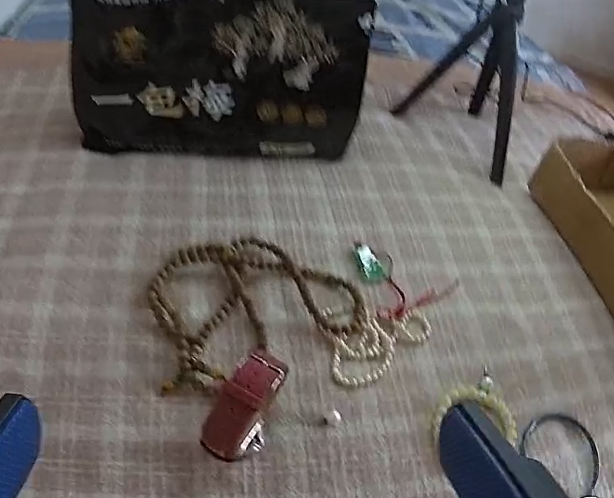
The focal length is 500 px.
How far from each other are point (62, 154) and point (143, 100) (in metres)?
0.086

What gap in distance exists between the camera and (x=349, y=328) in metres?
0.311

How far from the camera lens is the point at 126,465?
0.228 m

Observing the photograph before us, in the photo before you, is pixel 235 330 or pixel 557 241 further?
pixel 557 241

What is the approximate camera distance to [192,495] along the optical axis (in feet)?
0.744

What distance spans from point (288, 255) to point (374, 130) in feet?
0.668

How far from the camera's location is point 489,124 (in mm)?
566

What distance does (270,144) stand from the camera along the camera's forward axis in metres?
0.414

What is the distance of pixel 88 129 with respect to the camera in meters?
0.383

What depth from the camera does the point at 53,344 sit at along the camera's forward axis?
0.863ft

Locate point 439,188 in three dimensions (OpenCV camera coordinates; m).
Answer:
(0.122, -0.055, 0.446)

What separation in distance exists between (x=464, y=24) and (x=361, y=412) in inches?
33.97

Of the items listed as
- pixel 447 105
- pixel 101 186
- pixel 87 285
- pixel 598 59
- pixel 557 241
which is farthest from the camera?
pixel 598 59

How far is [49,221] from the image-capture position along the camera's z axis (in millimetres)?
325

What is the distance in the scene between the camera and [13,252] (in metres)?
0.300

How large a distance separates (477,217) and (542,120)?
11.49 inches

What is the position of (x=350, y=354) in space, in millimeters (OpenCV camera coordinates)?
(28, 65, 304)

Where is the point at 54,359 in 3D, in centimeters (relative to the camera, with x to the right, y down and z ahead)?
(-14.4, 6.4, 25.7)

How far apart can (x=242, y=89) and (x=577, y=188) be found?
0.991 ft

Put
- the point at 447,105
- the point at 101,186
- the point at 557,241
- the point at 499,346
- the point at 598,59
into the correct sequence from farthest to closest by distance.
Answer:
the point at 598,59 → the point at 447,105 → the point at 557,241 → the point at 101,186 → the point at 499,346

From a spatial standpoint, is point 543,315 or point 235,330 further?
point 543,315

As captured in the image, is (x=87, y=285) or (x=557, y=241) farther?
(x=557, y=241)

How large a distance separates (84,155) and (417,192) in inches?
11.35
